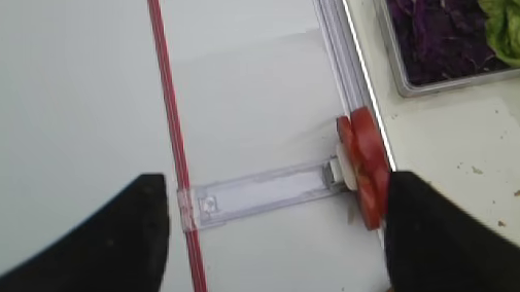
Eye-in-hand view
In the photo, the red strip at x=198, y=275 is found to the left of the gripper.
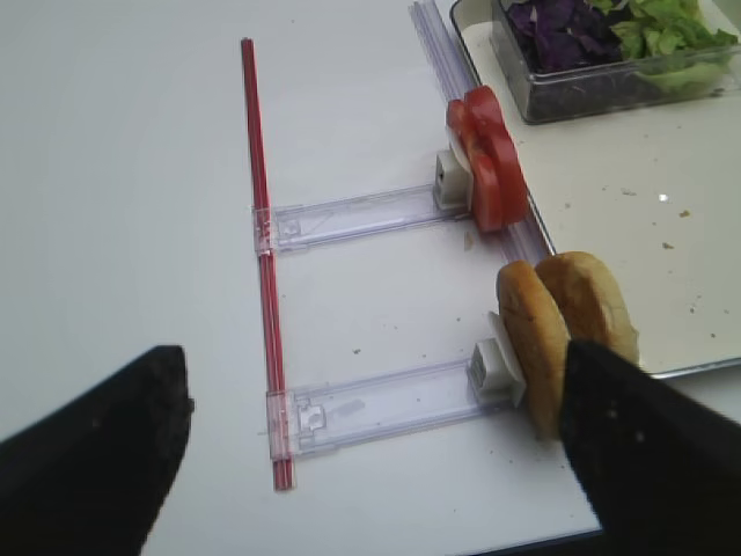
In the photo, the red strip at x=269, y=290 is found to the left of the gripper.
